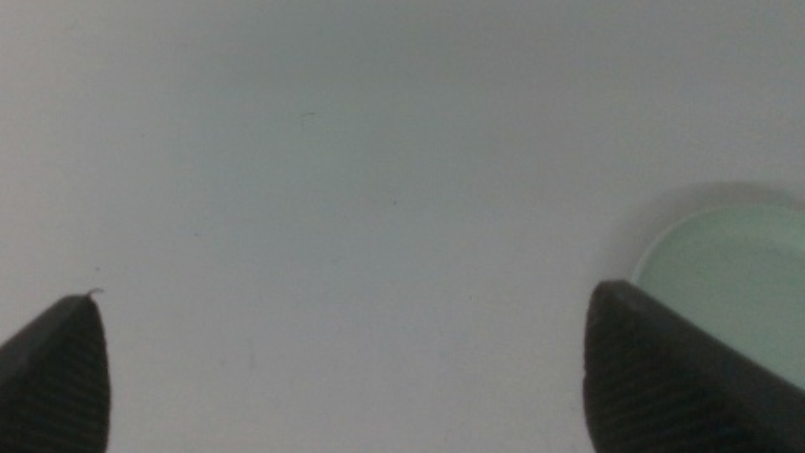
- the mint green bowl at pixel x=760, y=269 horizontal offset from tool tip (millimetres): 256 right
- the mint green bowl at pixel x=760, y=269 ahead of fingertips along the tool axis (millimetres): 306
